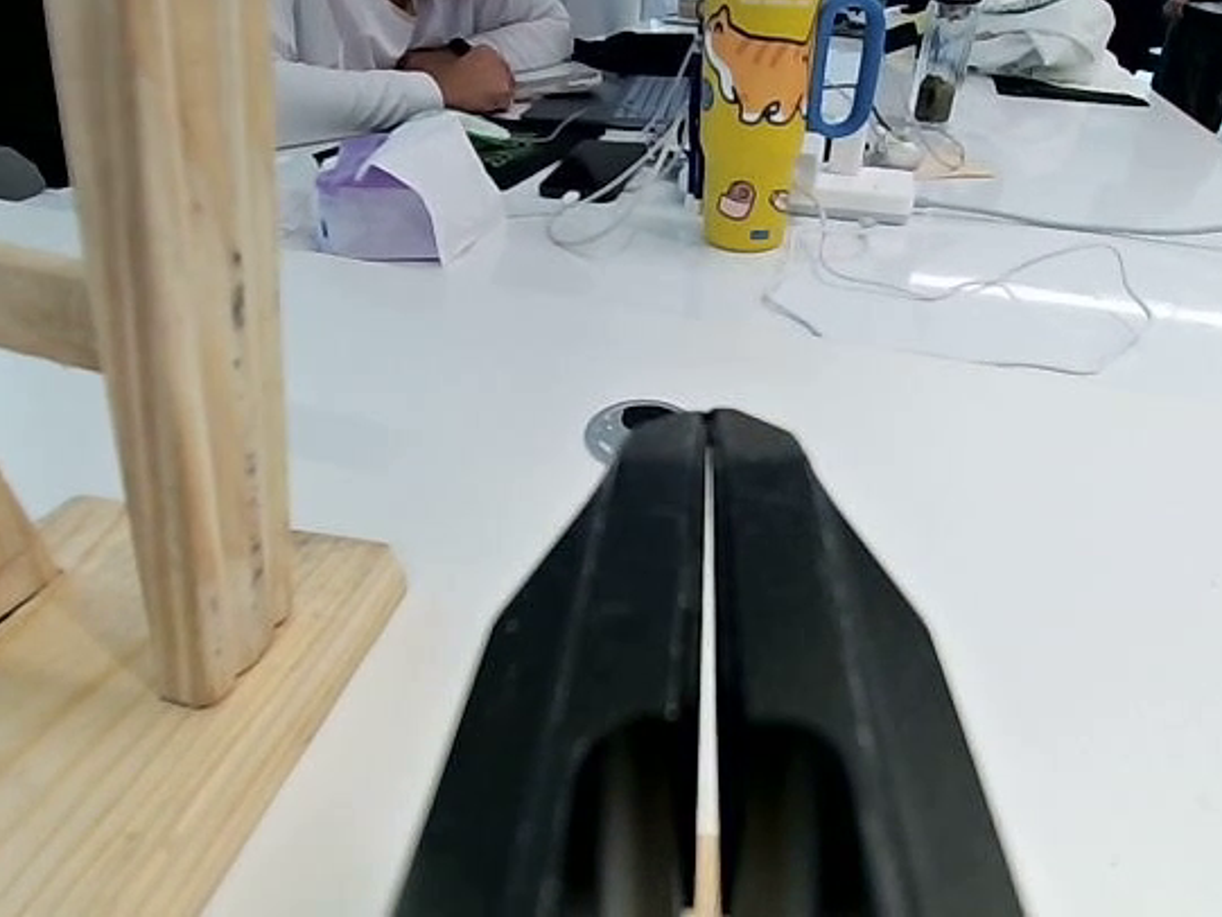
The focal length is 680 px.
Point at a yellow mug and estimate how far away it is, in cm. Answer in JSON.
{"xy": [771, 19], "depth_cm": 47.0}
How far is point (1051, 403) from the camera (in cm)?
39.0
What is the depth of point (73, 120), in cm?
12.3
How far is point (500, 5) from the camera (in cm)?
116.1
